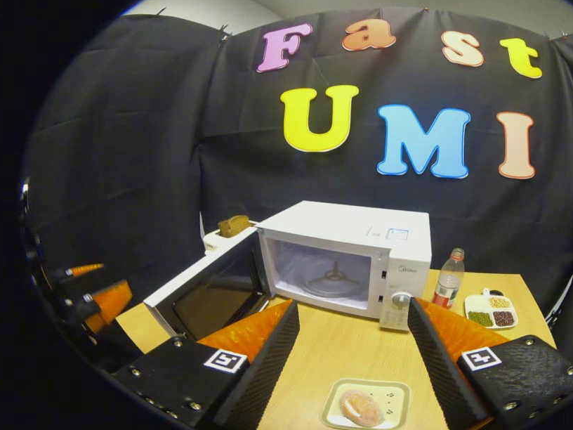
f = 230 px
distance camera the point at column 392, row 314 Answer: 0.405 metres
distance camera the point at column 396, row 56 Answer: 0.599 metres
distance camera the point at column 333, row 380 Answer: 0.325 metres
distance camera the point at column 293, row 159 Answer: 0.908 metres
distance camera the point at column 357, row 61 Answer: 0.680 metres
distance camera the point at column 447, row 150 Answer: 0.610 metres
